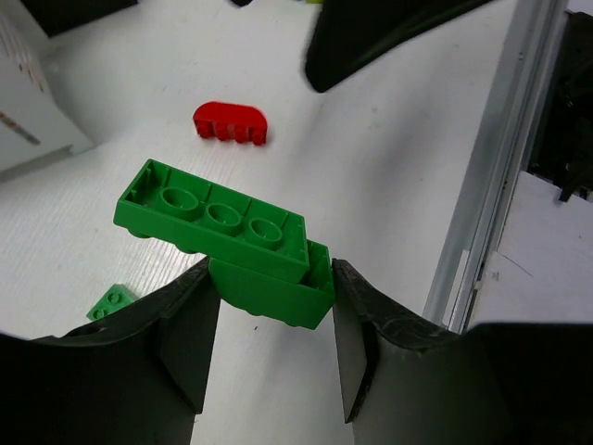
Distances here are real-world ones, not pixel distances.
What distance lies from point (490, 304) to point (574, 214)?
13.2 centimetres

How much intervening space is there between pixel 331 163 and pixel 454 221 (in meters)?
0.131

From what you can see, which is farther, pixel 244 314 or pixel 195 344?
pixel 244 314

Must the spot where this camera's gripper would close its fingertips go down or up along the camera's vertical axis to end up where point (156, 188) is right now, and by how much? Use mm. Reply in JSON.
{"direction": "up", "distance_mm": 30}

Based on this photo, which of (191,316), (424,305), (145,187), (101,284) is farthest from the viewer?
(424,305)

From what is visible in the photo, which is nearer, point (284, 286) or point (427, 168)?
point (284, 286)

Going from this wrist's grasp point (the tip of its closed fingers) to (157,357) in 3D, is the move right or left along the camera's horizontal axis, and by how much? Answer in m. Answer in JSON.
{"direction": "left", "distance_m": 0.023}

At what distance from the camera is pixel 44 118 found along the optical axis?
0.849 feet

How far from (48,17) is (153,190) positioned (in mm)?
302

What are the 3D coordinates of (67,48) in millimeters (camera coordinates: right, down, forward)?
(-207, -165, 335)

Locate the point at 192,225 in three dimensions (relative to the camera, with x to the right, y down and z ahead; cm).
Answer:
(-3.1, 0.0, 11.6)

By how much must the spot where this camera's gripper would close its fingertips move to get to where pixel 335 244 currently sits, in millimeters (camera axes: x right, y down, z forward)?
(47, 0, 181)

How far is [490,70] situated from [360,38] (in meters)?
0.358

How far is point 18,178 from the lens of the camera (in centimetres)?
30.8

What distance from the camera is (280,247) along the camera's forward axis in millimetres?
135

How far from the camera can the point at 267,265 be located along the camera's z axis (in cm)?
12.5

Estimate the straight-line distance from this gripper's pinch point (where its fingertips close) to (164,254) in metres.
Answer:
0.191

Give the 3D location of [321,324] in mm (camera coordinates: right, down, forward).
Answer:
(27, 86, 316)

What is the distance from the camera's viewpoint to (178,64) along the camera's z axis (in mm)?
345

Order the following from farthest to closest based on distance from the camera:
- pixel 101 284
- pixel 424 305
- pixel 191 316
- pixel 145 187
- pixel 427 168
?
pixel 427 168 → pixel 424 305 → pixel 101 284 → pixel 145 187 → pixel 191 316

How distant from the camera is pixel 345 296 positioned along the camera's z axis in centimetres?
10.6

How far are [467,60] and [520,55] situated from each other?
7.5cm

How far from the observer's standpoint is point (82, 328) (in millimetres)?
77

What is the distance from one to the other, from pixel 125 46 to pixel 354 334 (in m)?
0.364

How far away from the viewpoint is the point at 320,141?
0.347 metres

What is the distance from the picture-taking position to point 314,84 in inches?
4.40

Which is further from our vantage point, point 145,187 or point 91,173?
point 91,173
